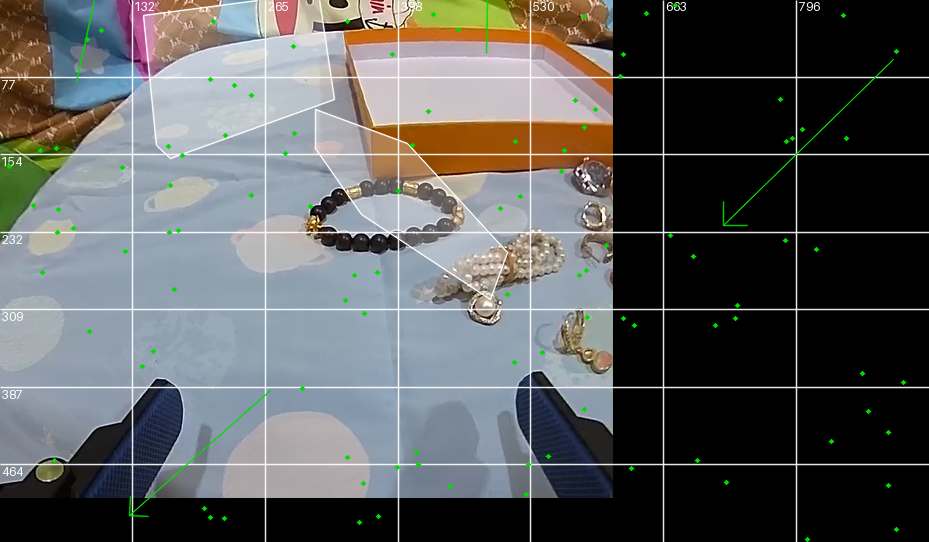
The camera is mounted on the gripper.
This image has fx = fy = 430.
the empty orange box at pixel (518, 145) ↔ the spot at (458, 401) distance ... 14.4 cm
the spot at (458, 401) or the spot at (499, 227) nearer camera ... the spot at (458, 401)
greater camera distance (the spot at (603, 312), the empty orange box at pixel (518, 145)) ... the empty orange box at pixel (518, 145)
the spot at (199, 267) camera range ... 19.3 cm
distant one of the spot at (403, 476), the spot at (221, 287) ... the spot at (221, 287)
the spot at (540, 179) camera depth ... 20.6 cm
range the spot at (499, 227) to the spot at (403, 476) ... 12.1 cm
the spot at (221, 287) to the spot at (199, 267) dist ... 1.8 cm
